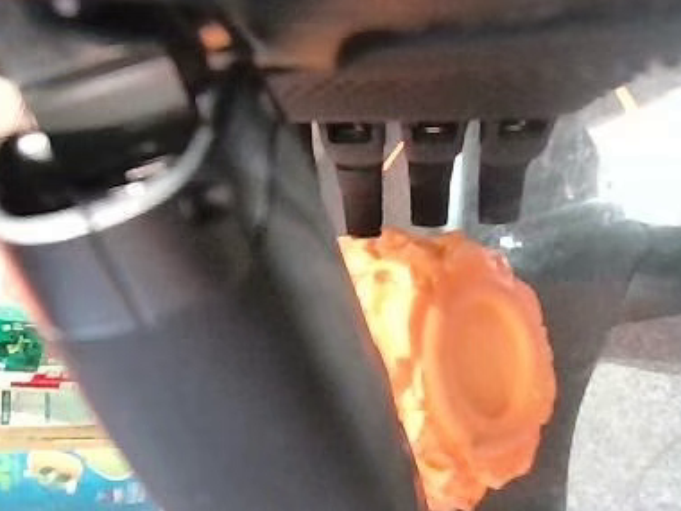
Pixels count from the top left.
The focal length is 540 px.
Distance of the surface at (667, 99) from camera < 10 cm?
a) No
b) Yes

a

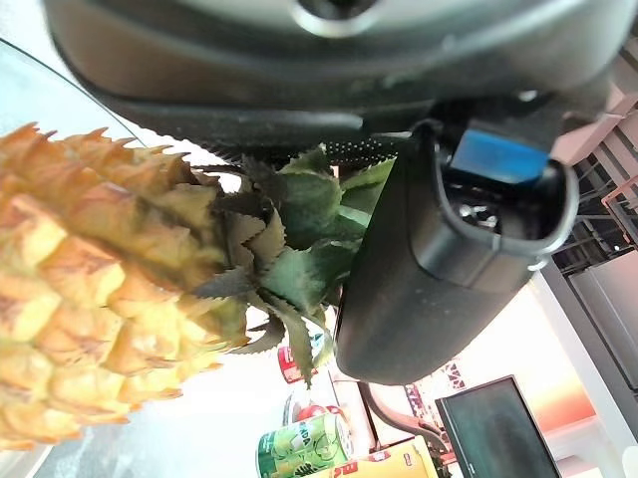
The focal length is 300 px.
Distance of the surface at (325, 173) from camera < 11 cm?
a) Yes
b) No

a

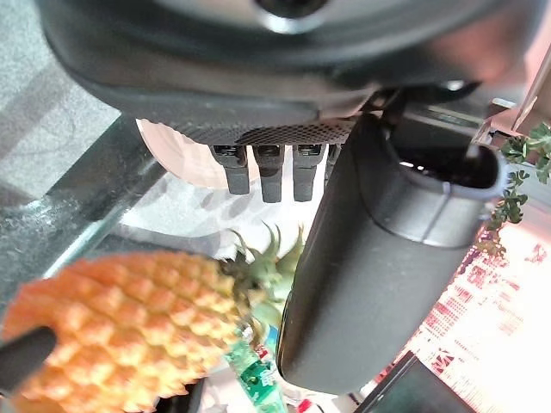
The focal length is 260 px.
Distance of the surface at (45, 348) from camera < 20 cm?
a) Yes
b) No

a

